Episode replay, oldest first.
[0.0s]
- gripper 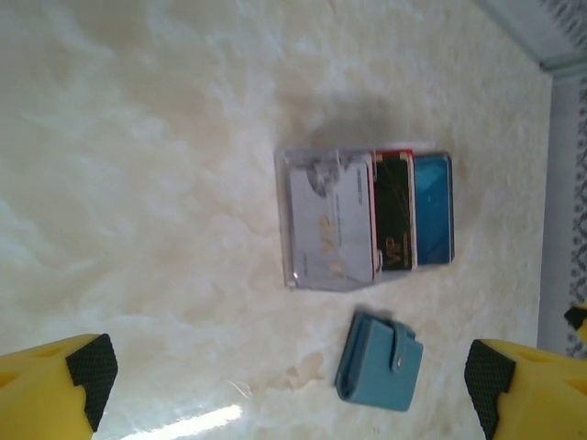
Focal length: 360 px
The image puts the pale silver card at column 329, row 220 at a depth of 26.4 centimetres.
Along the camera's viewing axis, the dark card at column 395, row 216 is 27.1 centimetres out.
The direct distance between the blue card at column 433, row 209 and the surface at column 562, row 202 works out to 56.0 centimetres.
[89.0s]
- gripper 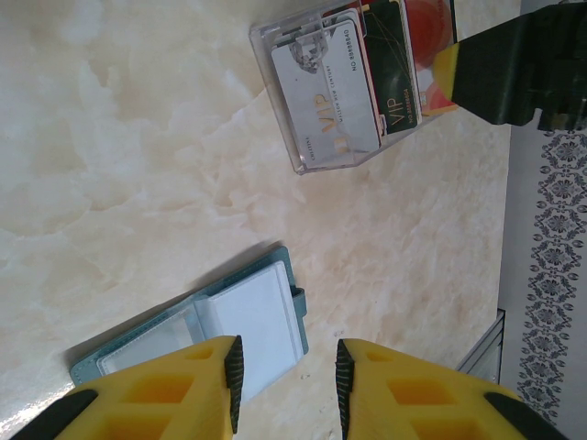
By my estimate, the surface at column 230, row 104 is 23.3 centimetres from the camera.
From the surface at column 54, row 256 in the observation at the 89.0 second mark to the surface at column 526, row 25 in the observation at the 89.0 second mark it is 28.0 centimetres.
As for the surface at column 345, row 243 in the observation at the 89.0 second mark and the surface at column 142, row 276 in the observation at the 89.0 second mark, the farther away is the surface at column 345, row 243 in the observation at the 89.0 second mark.
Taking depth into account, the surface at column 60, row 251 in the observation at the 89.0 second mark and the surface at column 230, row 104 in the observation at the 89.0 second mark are 13.1 centimetres apart.
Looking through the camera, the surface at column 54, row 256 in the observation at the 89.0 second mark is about 18.1 centimetres away.
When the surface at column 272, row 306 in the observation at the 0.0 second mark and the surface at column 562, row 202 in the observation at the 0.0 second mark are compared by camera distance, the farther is the surface at column 562, row 202 in the observation at the 0.0 second mark.
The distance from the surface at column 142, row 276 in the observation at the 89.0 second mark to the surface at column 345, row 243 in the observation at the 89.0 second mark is 18.7 centimetres.
